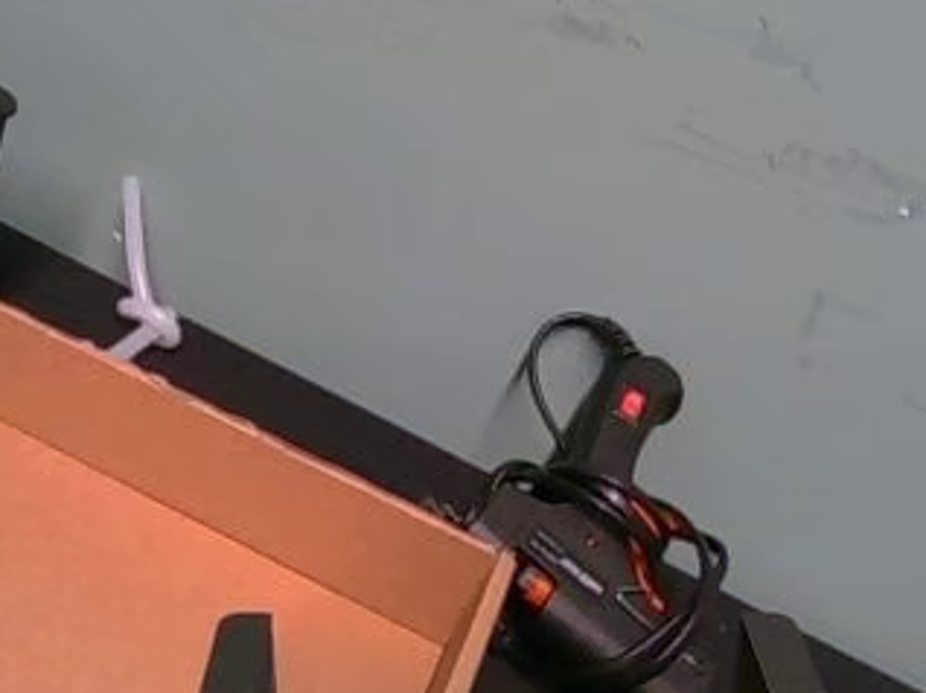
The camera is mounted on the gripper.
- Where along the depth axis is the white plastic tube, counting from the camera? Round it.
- 0.42 m
